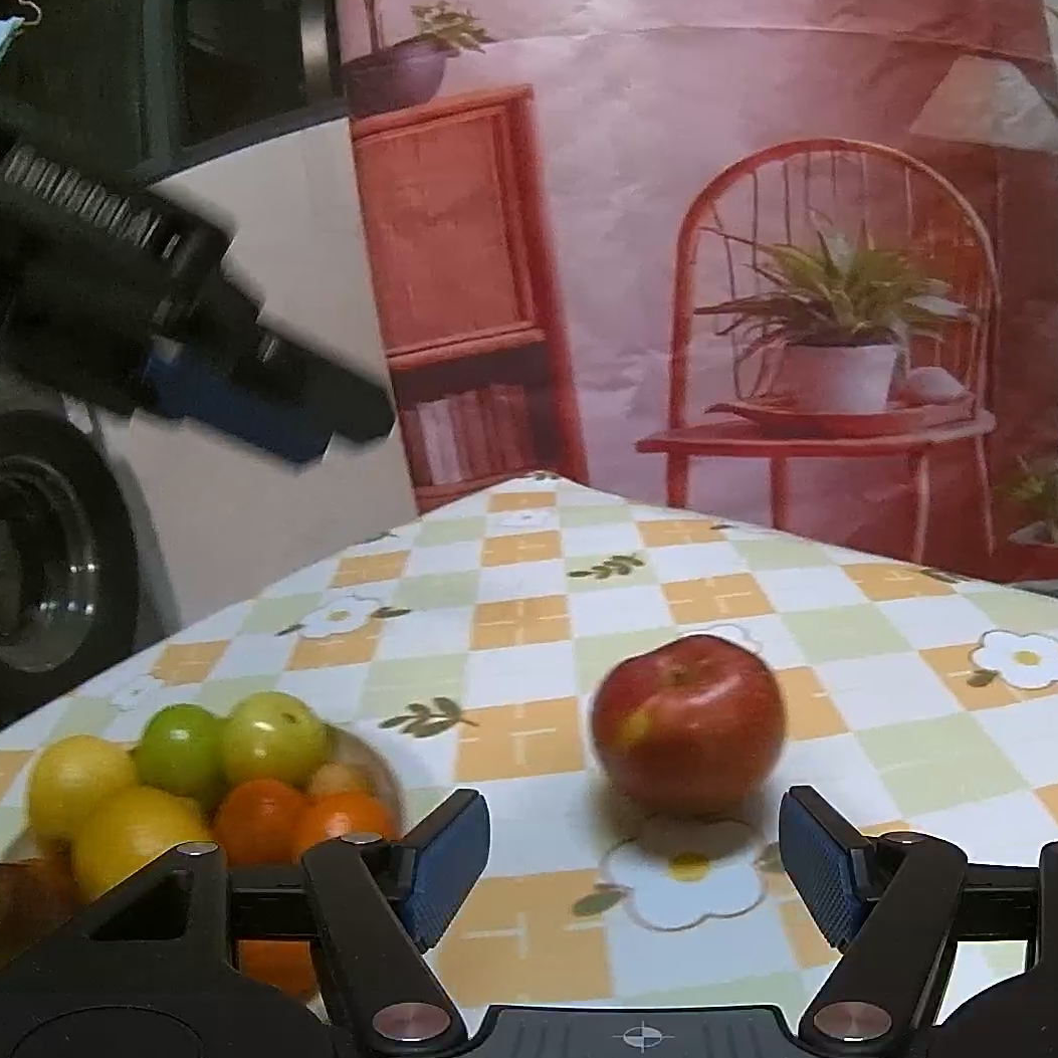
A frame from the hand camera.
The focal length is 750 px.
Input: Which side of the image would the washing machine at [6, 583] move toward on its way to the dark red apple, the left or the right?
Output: right
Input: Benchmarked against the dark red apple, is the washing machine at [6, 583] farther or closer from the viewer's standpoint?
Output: farther
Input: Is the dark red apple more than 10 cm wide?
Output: no
